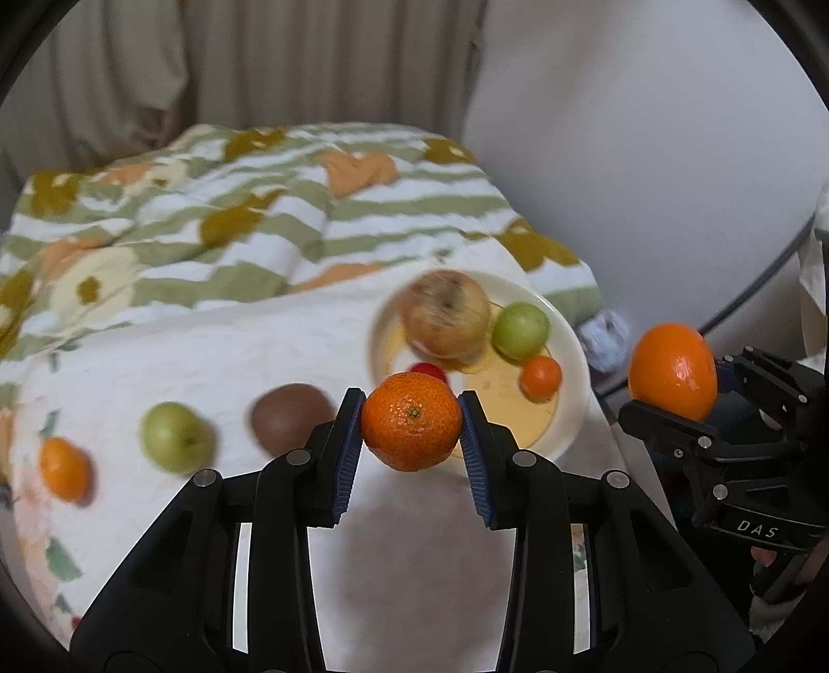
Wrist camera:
What is the camera-relative position of the green apple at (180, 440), in mm, with the axes x forward, y right, z down?
Answer:
160, -156, 83
